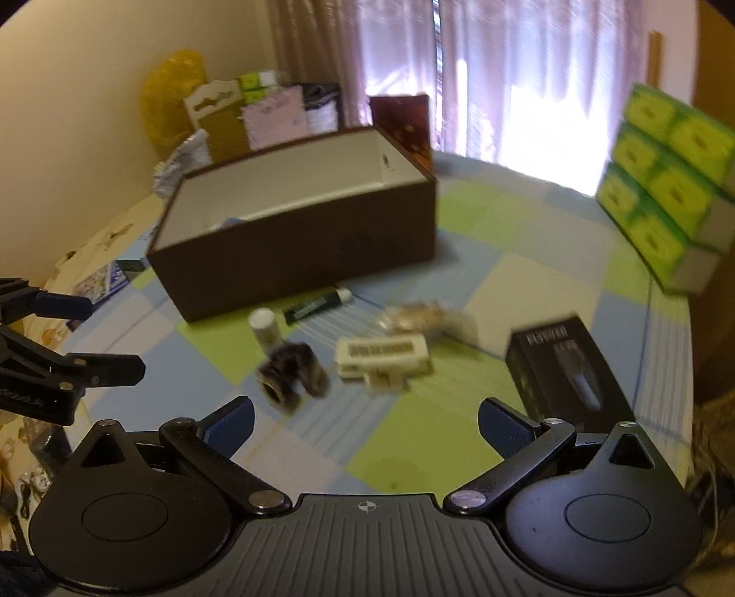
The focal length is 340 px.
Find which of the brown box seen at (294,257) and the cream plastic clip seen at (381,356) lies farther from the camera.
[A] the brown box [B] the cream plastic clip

A

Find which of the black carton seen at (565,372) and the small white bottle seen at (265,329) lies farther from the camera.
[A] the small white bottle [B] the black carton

A

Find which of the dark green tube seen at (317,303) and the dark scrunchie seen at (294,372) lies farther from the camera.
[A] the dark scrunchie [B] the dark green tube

B

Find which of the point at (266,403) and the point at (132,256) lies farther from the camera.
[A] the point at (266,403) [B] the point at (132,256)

B

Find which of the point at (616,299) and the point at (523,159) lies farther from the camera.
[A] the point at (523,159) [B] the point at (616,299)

A

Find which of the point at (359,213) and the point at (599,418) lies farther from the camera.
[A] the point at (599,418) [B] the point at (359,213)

B

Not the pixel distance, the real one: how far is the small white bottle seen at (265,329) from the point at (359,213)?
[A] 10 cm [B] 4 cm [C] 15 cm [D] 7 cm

C

